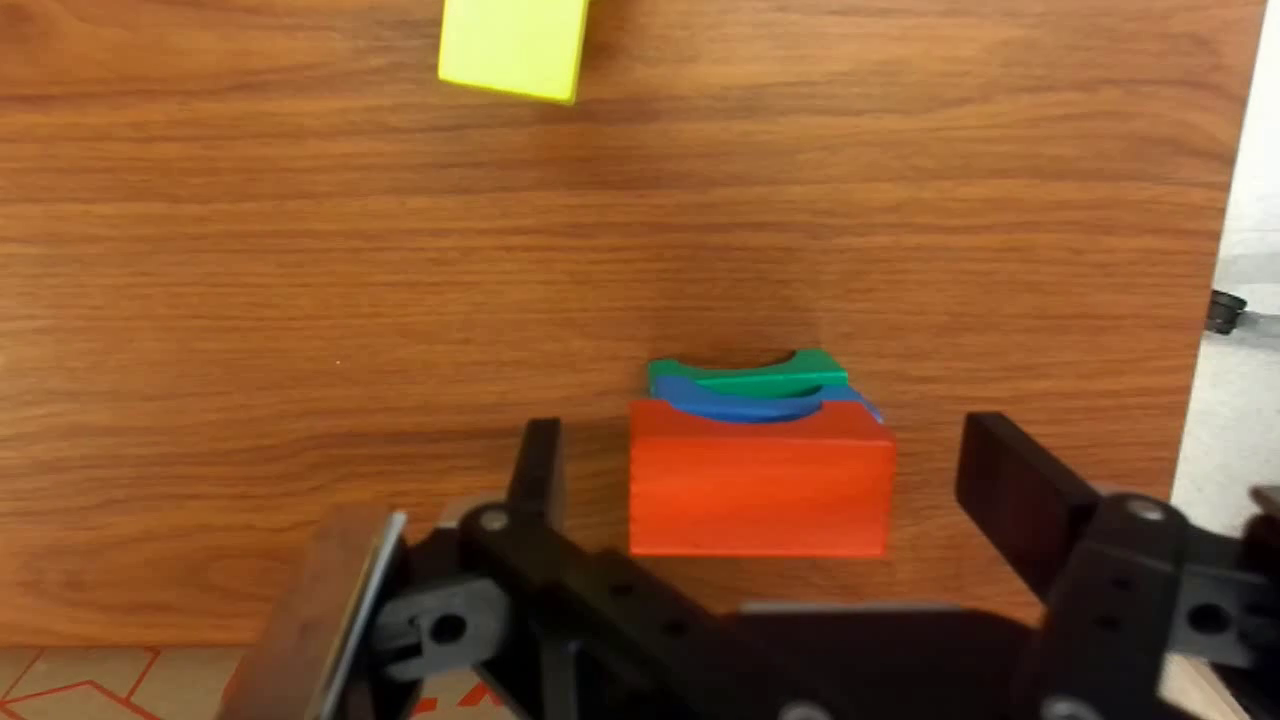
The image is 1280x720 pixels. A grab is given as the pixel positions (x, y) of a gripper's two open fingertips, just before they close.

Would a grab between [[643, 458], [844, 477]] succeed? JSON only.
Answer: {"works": false, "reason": "too_narrow"}

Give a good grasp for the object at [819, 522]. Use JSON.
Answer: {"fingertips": [[735, 575], [764, 313]]}

